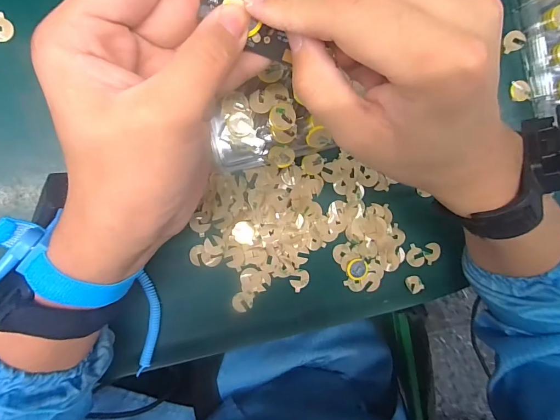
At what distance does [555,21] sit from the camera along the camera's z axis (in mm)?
307

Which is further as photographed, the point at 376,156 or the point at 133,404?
the point at 133,404

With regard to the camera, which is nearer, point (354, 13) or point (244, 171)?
point (354, 13)

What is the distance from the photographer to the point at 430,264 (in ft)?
1.107

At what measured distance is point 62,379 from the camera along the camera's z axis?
0.724ft

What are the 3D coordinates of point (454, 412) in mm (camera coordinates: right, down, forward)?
(253, 292, 535)

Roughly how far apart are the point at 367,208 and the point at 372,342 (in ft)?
0.818

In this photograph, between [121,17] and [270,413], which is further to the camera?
[270,413]

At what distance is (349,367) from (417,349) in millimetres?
117

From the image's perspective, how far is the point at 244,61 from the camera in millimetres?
173

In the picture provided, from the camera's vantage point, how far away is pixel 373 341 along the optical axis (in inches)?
19.20

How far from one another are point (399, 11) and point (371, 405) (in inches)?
17.62

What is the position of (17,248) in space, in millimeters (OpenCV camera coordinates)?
(-131, 19, 169)

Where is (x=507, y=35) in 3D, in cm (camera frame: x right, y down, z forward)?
(21.5, -16.7, 33.0)

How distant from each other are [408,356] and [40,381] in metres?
0.453

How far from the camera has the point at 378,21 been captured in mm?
127

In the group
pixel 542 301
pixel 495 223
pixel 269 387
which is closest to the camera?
pixel 495 223

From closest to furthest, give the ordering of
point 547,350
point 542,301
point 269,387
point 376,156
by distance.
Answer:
point 376,156 → point 542,301 → point 547,350 → point 269,387

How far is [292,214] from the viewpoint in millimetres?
306

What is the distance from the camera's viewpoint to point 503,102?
346 mm

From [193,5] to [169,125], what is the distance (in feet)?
0.206

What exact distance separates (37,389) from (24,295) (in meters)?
0.076

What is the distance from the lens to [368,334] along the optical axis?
487 millimetres
